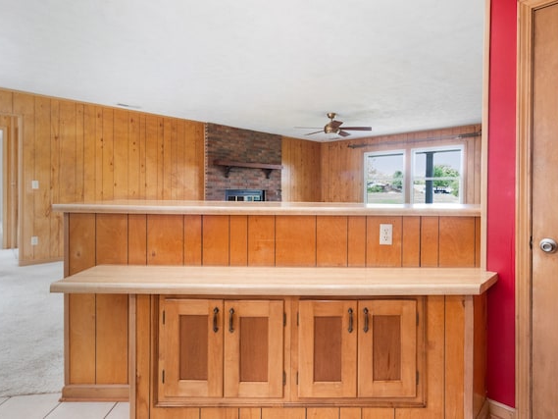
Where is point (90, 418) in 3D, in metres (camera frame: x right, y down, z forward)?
(-0.91, 1.01, 1.63)

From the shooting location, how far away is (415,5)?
2.53m

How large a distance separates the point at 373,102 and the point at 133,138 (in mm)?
3979

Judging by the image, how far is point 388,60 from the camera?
3.62 metres

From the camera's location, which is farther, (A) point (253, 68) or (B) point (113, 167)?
(B) point (113, 167)

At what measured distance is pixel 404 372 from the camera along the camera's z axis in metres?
1.53

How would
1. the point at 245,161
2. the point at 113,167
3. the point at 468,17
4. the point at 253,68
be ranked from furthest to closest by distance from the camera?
the point at 245,161 > the point at 113,167 > the point at 253,68 > the point at 468,17

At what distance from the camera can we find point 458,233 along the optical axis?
182 centimetres

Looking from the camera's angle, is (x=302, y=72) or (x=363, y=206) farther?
(x=302, y=72)

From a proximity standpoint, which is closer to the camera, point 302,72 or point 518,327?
point 518,327

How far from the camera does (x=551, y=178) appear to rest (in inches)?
60.6

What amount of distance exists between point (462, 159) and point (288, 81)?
4.53m

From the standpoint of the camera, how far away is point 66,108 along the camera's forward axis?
503cm

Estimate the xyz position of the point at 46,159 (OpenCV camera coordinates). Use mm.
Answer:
(-3369, -724, 4881)

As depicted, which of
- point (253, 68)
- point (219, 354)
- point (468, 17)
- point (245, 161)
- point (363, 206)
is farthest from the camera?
point (245, 161)

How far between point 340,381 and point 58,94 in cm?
528

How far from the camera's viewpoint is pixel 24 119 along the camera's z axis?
4.68 meters

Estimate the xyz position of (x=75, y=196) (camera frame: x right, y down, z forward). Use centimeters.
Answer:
(-313, -20, 518)

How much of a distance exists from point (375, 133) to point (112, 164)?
553cm

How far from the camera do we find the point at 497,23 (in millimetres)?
1679

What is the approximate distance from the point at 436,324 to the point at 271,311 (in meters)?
0.73

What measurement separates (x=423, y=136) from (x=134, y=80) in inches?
232

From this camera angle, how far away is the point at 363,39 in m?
3.11
